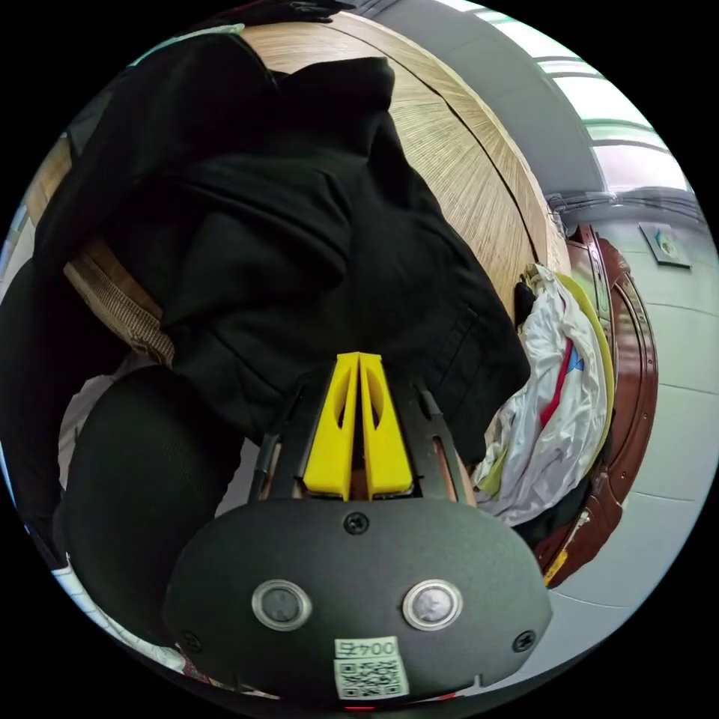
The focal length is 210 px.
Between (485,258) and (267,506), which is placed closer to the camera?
(267,506)

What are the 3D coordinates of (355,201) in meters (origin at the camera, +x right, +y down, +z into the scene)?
(-0.002, -0.151, 0.159)

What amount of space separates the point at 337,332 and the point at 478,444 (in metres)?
0.251

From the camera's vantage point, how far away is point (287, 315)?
0.137m

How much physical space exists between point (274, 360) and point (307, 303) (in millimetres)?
47

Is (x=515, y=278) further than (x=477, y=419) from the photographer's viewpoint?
Yes

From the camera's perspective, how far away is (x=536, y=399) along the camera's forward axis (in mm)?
335

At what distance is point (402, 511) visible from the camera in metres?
0.046

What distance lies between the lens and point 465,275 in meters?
0.221

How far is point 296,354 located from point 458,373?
176mm

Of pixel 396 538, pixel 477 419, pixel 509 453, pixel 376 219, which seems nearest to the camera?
pixel 396 538

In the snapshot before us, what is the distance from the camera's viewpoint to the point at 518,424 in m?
0.333

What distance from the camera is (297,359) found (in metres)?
0.145

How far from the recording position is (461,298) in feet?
0.737

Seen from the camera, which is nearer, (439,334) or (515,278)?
(439,334)

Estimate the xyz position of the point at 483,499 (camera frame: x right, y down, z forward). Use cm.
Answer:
(30.9, 33.1, 39.3)

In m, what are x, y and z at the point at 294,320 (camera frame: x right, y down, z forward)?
(-0.043, -0.030, 0.140)

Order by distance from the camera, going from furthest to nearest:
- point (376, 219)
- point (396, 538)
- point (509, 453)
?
1. point (509, 453)
2. point (376, 219)
3. point (396, 538)

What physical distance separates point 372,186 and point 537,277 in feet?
1.888

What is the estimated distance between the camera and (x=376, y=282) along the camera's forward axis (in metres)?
0.178

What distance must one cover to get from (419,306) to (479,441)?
20.7cm

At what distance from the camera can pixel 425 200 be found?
0.188 m

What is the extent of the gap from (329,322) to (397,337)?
6.8 centimetres
